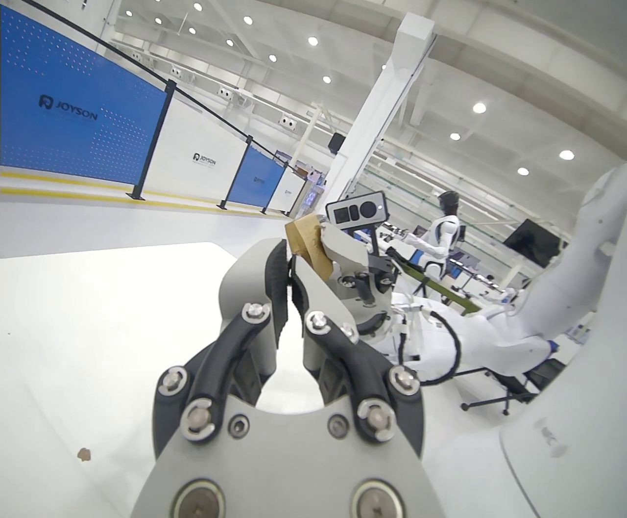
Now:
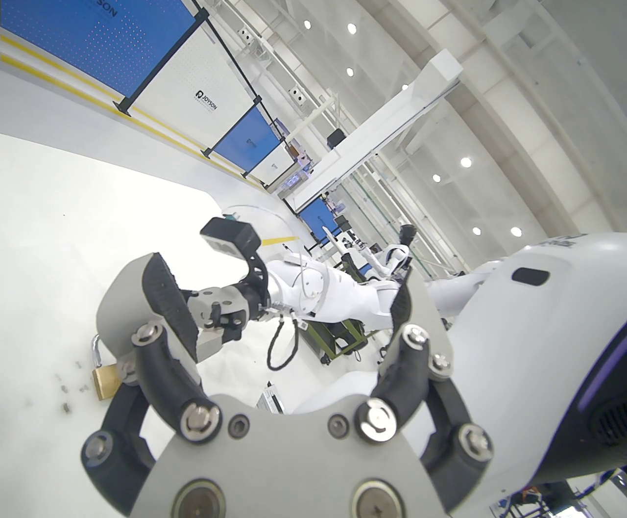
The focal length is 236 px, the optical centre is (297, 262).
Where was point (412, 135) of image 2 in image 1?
[411, 107]
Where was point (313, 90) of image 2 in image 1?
[299, 111]
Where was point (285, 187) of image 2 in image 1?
[305, 207]
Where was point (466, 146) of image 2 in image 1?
[472, 93]
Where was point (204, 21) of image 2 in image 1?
[175, 91]
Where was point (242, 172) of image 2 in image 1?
[261, 210]
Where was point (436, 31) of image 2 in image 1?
[391, 2]
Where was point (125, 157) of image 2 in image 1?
[148, 236]
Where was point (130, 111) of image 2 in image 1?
[142, 195]
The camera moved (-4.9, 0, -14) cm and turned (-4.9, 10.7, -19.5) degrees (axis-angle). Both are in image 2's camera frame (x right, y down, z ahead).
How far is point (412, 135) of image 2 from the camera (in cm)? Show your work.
Match in image 1: (411, 107)
Lens distortion: small
Corrected for the turn = (411, 107) rotated by (4.9, -10.7, 19.5) degrees = (411, 131)
Shift in y = 131 − 135 = -4 px, too small to triangulate
Depth ≈ 513.5 cm
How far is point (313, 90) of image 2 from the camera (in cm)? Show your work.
Match in image 1: (299, 111)
Lens distortion: small
Corrected for the turn = (299, 111) rotated by (4.9, -10.7, 19.5) degrees = (311, 84)
Shift in y = 84 − 90 = -6 px, too small to triangulate
Depth ≈ 549.1 cm
